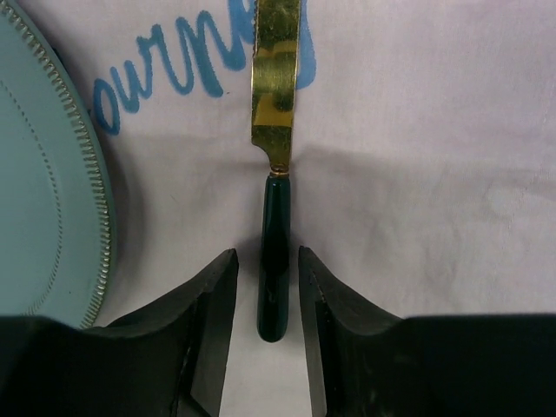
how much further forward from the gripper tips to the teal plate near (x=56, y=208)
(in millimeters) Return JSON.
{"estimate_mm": 13}
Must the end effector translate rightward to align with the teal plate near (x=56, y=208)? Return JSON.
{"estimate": false}
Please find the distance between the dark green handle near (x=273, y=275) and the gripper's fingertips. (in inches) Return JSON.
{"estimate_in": 0.4}
